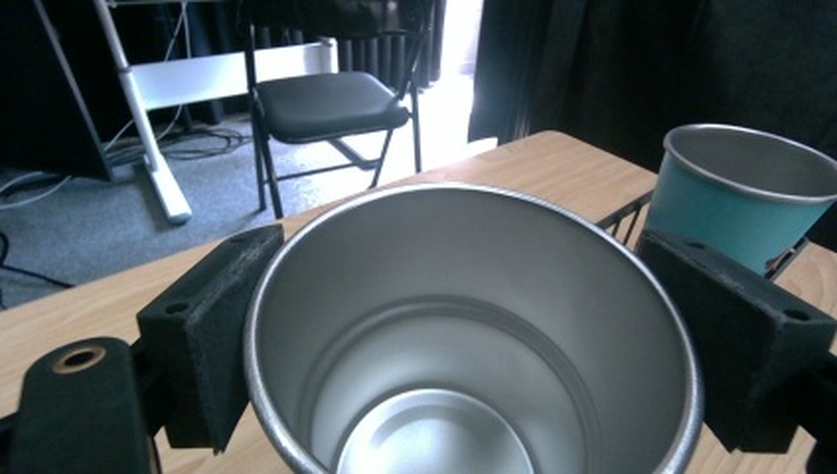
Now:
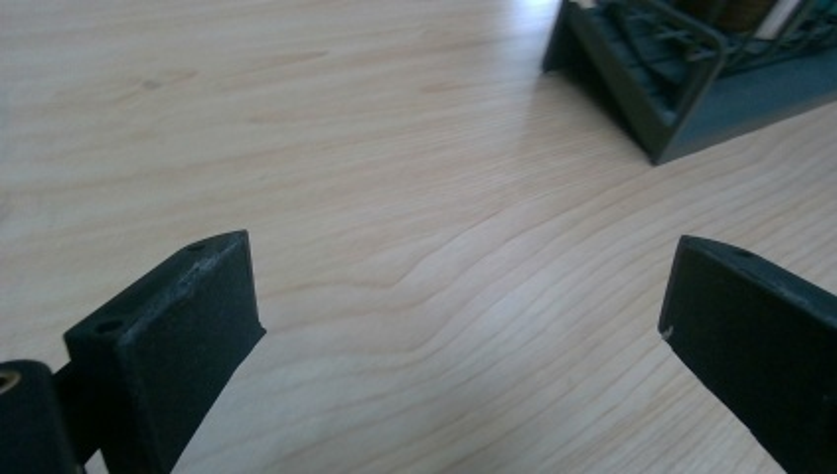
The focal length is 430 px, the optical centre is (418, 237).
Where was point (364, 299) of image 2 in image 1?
out of view
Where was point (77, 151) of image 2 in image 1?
out of view
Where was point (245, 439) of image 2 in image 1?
out of view
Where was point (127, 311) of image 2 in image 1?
on the gripper
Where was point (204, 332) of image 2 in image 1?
on the gripper
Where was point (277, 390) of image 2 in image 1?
out of view
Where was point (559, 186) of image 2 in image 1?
out of view
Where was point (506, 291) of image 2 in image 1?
out of view
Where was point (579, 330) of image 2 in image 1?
out of view
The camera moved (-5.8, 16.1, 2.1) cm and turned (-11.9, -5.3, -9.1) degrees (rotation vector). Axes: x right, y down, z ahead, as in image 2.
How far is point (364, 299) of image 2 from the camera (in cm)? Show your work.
Same point in image 1: out of view, so can't triangulate
Estimated depth ≈ 14.9 cm
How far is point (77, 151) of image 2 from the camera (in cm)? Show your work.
Same point in image 1: out of view, so can't triangulate
Estimated depth ≈ 17.9 cm
